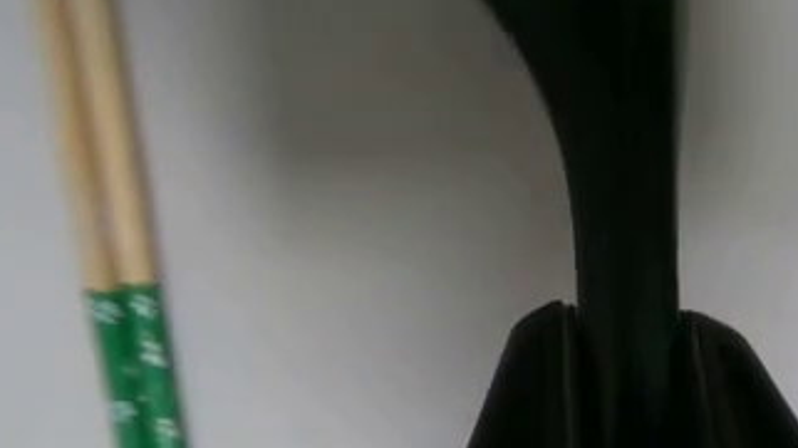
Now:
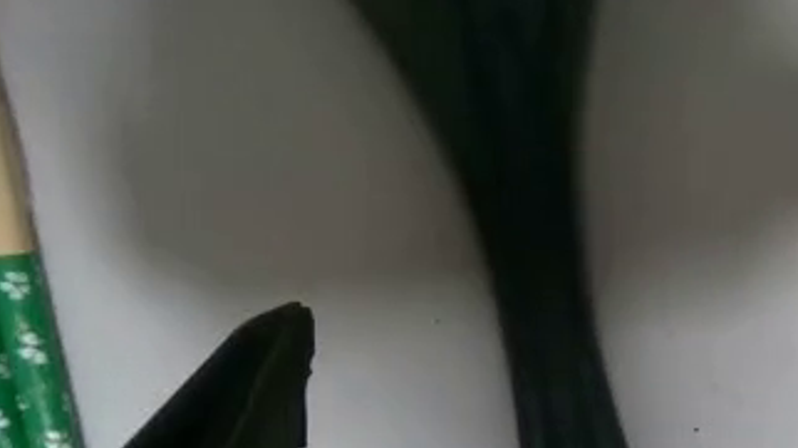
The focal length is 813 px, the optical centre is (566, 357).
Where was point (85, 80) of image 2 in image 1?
[200, 153]
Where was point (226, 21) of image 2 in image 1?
[304, 108]
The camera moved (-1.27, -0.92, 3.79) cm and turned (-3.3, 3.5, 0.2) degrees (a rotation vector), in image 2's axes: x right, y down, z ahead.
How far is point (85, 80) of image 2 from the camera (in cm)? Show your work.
Match in image 1: (200, 153)
Lens distortion: small
Without the rotation = (200, 153) rotated by (3.3, -3.5, -0.2) degrees = (131, 97)
Parallax in x = 131 - 85 = 46 px
Pixels from centre = 131 - 566 = -435 px
Depth = (focal length * move right - pixels from centre * move ahead) / parallax = (813 * (-1.27) - (-435) * 3.79) / 46 = (-1032.51 - (-1648.65)) / 46 = 616.14 / 46 = 13.4 cm
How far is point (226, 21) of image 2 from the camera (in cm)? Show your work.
Match in image 1: (304, 108)
Lens distortion: small
Without the rotation = (304, 108) rotated by (3.3, -3.5, -0.2) degrees = (241, 51)
Parallax in y = 51 - 21 = 30 px
Pixels from centre = 51 - 357 = -306 px
Depth = (focal length * move down - pixels from centre * move ahead) / parallax = (813 * (-0.92) - (-306) * 3.79) / 30 = (-747.96 - (-1159.74)) / 30 = 411.78 / 30 = 13.7 cm
